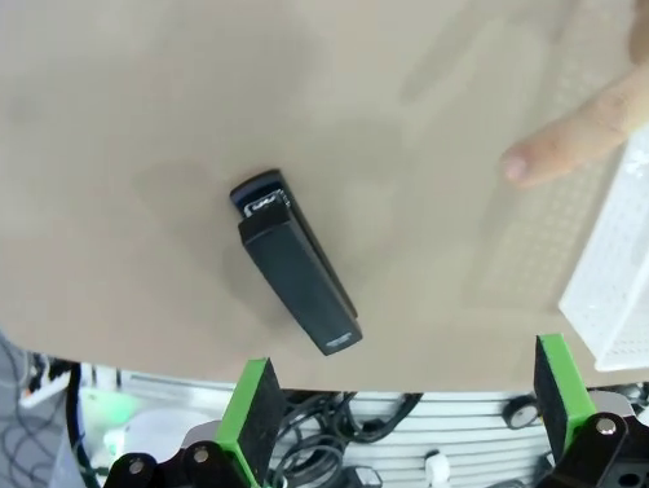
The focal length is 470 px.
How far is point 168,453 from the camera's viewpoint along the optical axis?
46.2cm

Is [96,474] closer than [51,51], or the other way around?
[51,51]

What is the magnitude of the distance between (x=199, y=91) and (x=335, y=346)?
0.172 metres

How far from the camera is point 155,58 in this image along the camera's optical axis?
228 millimetres

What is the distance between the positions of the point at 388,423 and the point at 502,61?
472 millimetres

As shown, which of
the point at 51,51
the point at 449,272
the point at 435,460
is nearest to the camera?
the point at 51,51

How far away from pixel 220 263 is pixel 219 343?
0.064m

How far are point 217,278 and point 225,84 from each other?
0.397 ft

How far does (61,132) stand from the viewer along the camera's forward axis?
0.770 ft

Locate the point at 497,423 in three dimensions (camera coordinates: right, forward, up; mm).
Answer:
(260, 652, -279)

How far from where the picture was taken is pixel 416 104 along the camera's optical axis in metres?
0.266

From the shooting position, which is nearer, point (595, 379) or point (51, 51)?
point (51, 51)

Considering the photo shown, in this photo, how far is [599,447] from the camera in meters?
0.074

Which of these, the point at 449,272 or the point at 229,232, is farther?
the point at 449,272

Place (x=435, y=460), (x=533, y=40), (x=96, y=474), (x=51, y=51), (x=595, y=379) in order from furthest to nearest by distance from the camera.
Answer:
1. (x=435, y=460)
2. (x=96, y=474)
3. (x=595, y=379)
4. (x=533, y=40)
5. (x=51, y=51)

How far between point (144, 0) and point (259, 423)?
0.212 m

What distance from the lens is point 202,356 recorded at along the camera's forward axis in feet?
1.050

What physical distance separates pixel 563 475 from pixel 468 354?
0.313 m

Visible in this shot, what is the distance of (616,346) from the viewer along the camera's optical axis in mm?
326

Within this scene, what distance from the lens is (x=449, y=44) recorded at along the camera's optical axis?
0.826 ft

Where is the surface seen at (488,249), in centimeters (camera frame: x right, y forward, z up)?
(11.7, 32.4, -0.4)

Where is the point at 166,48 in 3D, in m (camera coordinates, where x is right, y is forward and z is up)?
(-0.086, 0.227, 0.103)

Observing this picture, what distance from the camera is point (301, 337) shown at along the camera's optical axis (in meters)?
0.329
